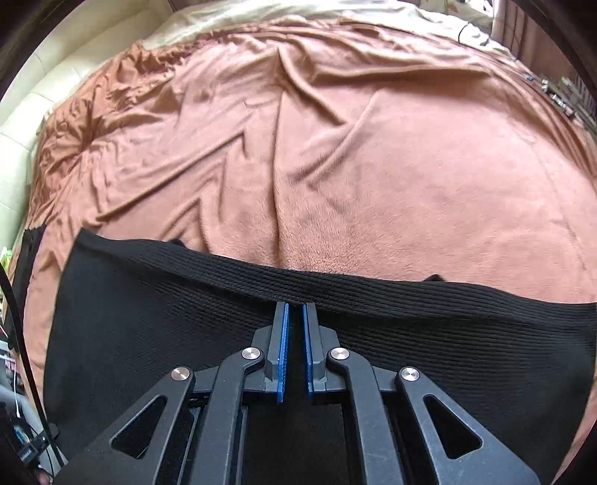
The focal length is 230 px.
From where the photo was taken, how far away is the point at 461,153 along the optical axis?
104 millimetres

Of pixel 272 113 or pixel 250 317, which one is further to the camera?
pixel 272 113

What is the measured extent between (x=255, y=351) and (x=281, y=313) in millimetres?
28

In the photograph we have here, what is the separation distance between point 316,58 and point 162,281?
0.268 meters

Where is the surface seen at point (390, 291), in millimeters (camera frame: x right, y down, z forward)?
(47, 20, 110)

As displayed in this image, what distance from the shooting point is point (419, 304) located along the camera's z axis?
10.3 centimetres

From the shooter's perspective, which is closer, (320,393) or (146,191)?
(320,393)

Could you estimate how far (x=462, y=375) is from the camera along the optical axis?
0.087 metres

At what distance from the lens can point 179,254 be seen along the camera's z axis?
0.465 feet

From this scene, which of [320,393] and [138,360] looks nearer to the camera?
[320,393]

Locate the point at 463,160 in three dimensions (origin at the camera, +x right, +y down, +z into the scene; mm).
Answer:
(93, -50, 101)

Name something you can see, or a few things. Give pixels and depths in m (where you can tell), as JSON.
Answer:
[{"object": "black ribbed garment", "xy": [224, 317], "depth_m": 0.127}, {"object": "brown blanket", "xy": [373, 167]}]

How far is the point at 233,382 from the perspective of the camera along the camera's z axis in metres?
0.067

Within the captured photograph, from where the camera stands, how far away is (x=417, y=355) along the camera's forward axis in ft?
0.323

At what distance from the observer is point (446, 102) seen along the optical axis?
5.39 inches

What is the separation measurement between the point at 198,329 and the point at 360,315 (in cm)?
9.3

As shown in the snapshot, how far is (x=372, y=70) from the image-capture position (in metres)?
0.168

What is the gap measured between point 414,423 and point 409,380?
17 mm
